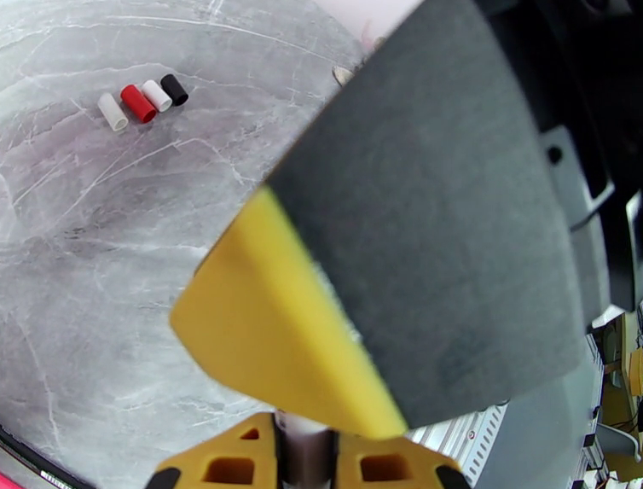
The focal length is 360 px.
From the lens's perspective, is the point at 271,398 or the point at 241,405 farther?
the point at 241,405

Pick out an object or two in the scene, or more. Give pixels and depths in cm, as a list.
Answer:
- white pen (305,451): 7.6 cm

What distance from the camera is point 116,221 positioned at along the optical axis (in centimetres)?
22.8

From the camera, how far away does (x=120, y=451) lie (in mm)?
171

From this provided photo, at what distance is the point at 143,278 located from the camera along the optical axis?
0.739 feet

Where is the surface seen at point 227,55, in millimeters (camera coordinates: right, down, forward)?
(-103, -211, 346)

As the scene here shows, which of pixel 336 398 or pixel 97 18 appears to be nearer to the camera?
pixel 336 398

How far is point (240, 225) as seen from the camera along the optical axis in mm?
38

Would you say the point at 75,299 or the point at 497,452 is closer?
the point at 75,299

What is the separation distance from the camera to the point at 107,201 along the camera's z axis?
22.8 cm

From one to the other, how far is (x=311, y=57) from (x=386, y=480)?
1.521ft

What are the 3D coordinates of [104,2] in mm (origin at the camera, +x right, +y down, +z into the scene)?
(-257, -294, 284)

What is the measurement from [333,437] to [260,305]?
0.167 feet

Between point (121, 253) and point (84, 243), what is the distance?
29 mm

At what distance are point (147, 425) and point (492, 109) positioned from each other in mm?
242

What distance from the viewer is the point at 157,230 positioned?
9.56 inches

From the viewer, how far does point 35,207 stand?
194mm

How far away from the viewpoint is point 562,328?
0.039 meters
